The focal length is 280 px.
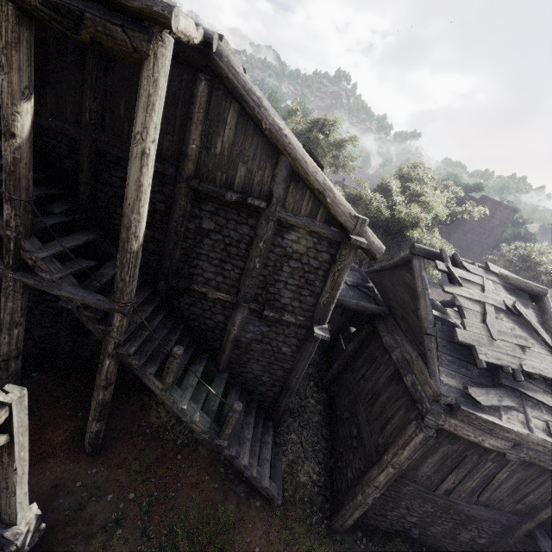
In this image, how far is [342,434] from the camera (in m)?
10.2

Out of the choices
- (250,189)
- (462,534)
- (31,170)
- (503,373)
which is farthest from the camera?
(462,534)

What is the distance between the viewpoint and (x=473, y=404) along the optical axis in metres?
7.36

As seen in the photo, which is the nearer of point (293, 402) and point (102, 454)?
point (102, 454)

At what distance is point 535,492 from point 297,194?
1089cm

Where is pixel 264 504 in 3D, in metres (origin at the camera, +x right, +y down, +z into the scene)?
(-0.36, 7.01, 8.45)

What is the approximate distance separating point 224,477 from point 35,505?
4723 millimetres

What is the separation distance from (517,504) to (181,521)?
31.8 ft

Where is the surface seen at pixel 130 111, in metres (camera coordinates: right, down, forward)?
(-3.54, -4.00, 6.71)

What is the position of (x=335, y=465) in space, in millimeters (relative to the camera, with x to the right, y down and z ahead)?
(2118, 6688, 9750)

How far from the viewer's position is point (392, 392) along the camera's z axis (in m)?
8.74

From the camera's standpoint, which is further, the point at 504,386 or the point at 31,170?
the point at 504,386

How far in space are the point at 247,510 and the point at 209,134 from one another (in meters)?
10.6

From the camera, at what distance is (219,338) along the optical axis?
9.01m

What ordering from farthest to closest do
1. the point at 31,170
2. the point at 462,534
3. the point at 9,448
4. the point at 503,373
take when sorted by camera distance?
the point at 462,534, the point at 503,373, the point at 31,170, the point at 9,448

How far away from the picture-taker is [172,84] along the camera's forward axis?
21.3 feet

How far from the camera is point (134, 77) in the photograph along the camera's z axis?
21.1 ft

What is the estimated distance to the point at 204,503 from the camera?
8000 millimetres

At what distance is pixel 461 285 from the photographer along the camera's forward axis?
8820mm

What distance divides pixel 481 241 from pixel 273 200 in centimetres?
2980

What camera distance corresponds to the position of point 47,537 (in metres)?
6.33

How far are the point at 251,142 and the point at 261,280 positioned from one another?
3.72m
